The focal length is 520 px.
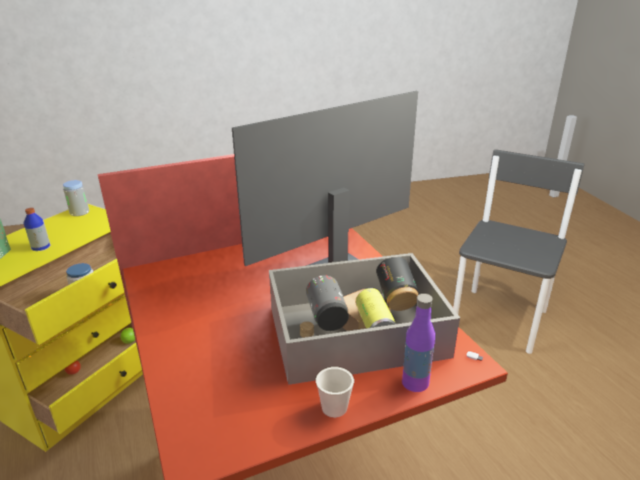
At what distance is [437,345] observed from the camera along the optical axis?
120.3 cm

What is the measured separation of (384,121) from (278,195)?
1.238 feet

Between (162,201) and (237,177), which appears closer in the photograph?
(237,177)

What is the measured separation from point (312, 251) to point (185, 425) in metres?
0.755

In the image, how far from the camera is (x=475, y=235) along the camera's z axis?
2625mm

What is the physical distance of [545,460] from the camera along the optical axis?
6.533 feet

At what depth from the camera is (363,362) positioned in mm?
1179

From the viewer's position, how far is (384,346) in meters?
1.169

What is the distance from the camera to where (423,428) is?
6.989 ft

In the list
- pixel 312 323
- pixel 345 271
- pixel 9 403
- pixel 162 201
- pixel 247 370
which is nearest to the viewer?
pixel 247 370

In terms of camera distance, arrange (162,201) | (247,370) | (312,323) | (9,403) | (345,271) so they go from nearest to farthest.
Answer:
(247,370)
(312,323)
(345,271)
(162,201)
(9,403)

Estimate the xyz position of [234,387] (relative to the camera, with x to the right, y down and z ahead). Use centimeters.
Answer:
(-19.1, 33.0, 115.7)

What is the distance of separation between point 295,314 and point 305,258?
298mm

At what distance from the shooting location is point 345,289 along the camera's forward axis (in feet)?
4.703

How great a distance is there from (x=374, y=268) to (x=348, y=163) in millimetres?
297

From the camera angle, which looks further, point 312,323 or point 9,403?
point 9,403

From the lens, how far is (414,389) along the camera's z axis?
113.8 centimetres

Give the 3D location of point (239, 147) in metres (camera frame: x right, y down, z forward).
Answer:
(-0.186, -0.213, 1.192)

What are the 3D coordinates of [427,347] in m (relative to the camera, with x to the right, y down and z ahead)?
(0.225, 0.225, 1.081)

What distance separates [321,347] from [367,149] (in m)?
0.590

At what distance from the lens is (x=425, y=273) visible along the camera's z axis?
1.343 metres

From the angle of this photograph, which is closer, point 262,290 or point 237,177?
point 237,177

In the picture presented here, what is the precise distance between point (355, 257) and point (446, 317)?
1.643 feet
